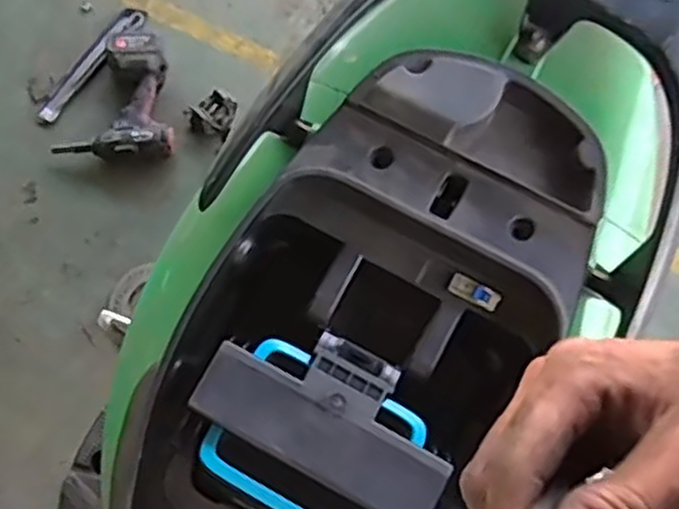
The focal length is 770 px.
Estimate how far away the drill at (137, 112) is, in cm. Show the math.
Opposite edges: (118, 35), (118, 156)
Actual size ≈ 24.1 cm
Apparent size = 156 - 35 = 121 px
Depth = focal length * actual size / apparent size = 770 * 24.1 / 121 = 153.4 cm
